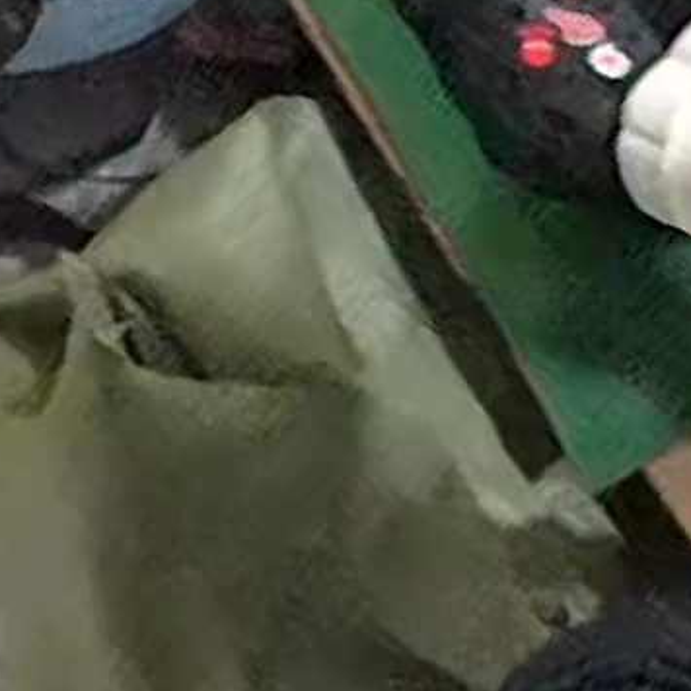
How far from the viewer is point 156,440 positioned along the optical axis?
0.745 metres

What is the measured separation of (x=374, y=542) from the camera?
78.8 cm

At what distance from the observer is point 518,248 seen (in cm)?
77.7

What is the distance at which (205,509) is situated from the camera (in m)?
0.763

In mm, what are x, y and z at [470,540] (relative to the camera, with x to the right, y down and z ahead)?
(72, 111, 804)

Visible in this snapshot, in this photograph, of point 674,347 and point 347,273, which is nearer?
point 674,347

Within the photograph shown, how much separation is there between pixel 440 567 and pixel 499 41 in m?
0.302

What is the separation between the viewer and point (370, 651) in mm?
788

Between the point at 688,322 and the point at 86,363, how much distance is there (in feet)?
1.078

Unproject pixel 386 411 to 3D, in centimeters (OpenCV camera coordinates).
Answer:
(2.4, 3.8, 81.3)

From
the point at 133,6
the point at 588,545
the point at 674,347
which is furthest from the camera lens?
the point at 133,6

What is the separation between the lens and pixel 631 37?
2.417ft

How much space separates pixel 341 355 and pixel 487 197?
5.04 inches

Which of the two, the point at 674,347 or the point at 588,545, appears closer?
the point at 674,347

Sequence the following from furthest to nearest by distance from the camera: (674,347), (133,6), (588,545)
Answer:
(133,6) > (588,545) > (674,347)

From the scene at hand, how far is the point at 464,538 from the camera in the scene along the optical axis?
803 millimetres

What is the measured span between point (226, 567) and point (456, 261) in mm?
216

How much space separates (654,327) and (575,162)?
102 mm

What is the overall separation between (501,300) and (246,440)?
0.166 m

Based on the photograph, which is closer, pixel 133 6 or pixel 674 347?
pixel 674 347

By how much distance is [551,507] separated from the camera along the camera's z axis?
33.55 inches

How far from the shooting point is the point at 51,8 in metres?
1.042

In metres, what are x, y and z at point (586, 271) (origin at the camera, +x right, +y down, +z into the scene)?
(0.136, -0.042, 0.765)
